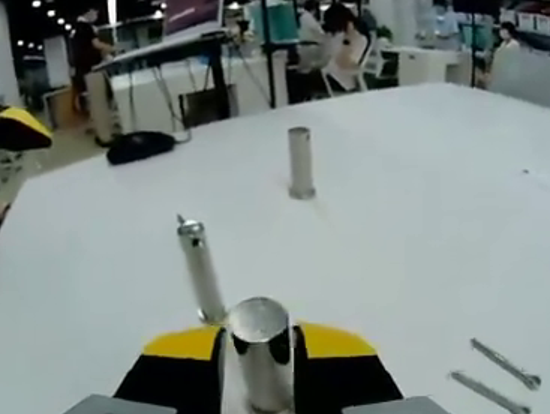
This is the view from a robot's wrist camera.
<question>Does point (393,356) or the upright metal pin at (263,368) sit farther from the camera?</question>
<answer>The farther one is point (393,356).</answer>
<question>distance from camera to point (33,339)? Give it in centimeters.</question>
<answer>15.2cm or so.</answer>
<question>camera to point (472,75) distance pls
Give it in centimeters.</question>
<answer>About 288.5cm from the camera.</answer>
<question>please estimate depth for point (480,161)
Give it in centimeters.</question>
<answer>Depth: 34.0cm.</answer>
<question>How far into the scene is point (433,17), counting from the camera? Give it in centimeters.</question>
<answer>Looks like 392.4cm.</answer>
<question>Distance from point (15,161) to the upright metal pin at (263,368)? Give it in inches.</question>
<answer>182.4in</answer>
